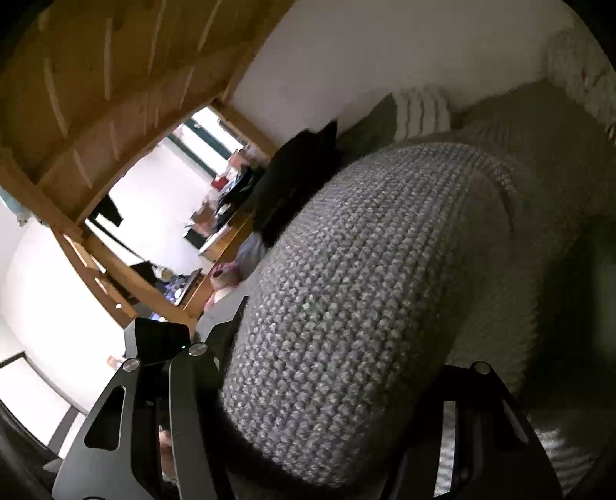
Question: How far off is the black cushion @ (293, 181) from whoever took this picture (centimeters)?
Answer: 86.6 centimetres

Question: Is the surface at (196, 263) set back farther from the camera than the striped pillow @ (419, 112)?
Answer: yep

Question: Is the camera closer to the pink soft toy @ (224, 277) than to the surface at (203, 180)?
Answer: yep

